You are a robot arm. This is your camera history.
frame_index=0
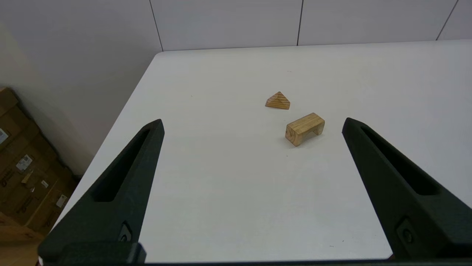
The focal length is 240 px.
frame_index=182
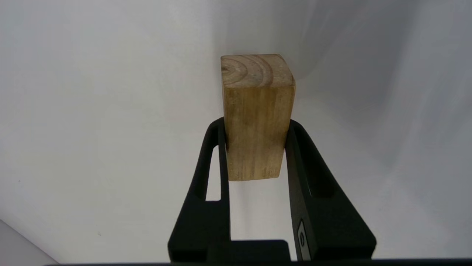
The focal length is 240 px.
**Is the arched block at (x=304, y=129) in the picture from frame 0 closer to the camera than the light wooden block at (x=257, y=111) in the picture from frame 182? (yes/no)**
No.

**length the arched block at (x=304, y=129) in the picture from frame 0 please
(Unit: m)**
0.068 m.

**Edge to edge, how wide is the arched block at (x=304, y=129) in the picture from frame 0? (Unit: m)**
0.033 m.

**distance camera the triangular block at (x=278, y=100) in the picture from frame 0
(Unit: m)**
0.480 m.

